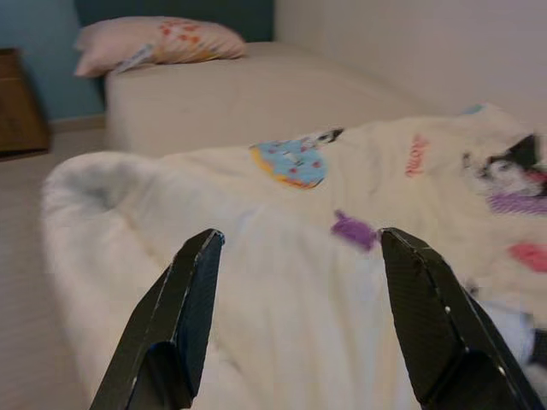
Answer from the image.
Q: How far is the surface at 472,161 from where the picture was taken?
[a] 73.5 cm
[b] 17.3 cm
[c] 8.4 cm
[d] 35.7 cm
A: [a] 73.5 cm
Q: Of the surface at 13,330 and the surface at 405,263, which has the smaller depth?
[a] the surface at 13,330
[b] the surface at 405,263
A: [b] the surface at 405,263
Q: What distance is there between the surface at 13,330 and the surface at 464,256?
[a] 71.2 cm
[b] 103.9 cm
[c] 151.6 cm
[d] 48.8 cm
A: [b] 103.9 cm
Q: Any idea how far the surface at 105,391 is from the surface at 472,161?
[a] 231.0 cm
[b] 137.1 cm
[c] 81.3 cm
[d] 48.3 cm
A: [c] 81.3 cm
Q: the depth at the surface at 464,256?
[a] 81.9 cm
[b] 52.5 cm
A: [b] 52.5 cm
